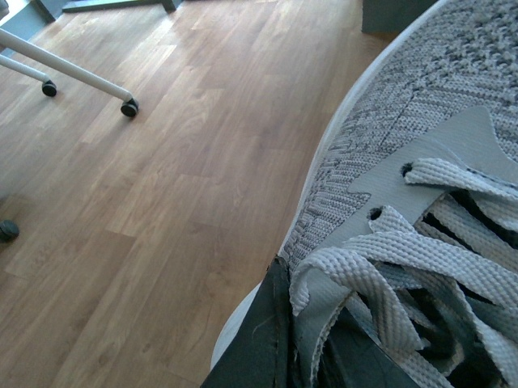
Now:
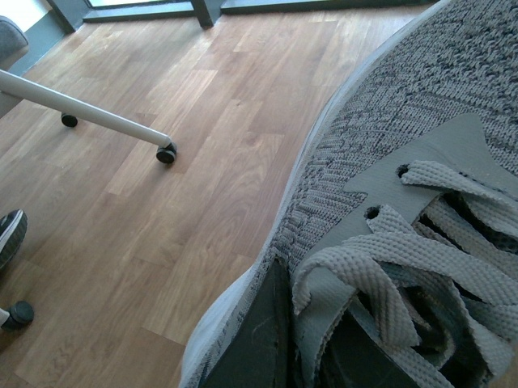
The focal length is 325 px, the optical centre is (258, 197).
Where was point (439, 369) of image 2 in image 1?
on the gripper
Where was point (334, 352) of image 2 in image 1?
on the gripper
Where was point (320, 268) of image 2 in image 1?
on the gripper
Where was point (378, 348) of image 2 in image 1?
on the gripper
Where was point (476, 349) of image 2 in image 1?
on the gripper
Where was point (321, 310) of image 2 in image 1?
on the gripper
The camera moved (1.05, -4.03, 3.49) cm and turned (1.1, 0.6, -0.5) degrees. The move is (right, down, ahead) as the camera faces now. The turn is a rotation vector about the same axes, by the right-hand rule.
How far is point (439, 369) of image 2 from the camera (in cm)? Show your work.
In image 1: it moves with the camera, so can't triangulate
Depth by eye ≈ 7.5 cm
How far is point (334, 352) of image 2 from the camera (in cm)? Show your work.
In image 1: it moves with the camera, so can't triangulate
Depth by eye ≈ 6.3 cm
